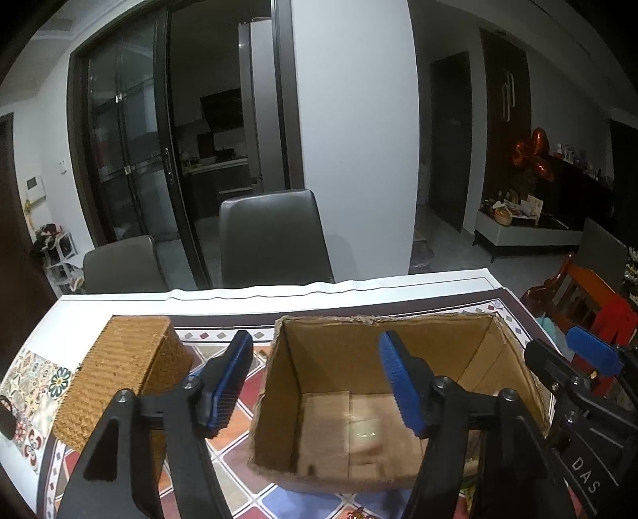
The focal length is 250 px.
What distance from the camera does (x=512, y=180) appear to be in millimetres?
1771

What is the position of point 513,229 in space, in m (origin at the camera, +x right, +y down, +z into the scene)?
(1.777, -0.380, 1.660)

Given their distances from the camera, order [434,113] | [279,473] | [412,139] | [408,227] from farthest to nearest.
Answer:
[434,113], [408,227], [412,139], [279,473]

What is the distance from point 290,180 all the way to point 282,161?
0.430ft

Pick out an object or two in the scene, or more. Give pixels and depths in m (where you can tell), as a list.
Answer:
- wicker basket (123,375): 0.229 m
- open cardboard box (379,359)
- blurred white packet (365,432): 0.251 m

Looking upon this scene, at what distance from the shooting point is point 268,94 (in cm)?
102.8

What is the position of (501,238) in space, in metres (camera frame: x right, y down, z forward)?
(1.646, -0.294, 1.718)

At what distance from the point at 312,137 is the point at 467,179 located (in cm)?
204.1

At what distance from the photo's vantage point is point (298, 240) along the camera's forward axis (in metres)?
0.895

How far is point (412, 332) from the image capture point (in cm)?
22.7

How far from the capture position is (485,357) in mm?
219

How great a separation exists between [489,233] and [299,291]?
215.3cm

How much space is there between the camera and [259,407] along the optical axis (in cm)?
15.3

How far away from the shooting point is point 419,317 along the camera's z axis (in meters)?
0.221

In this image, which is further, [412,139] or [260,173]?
[260,173]

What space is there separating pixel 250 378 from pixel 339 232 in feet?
3.463

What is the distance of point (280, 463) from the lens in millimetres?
177

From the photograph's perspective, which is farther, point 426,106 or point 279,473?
point 426,106
